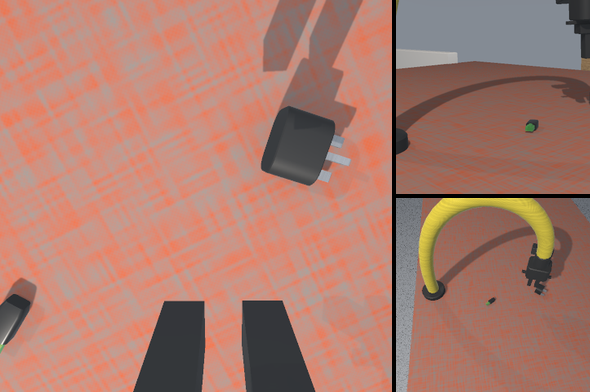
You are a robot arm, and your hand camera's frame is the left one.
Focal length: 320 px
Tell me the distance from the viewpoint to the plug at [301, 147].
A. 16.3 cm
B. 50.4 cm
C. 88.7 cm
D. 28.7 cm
A
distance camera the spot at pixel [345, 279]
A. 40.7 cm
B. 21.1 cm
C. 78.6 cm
B
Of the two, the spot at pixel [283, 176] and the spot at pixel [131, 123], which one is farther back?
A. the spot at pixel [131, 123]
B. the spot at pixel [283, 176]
A
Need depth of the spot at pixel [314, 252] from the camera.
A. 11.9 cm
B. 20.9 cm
B
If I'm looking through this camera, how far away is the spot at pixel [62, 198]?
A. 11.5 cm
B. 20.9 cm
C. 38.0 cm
B
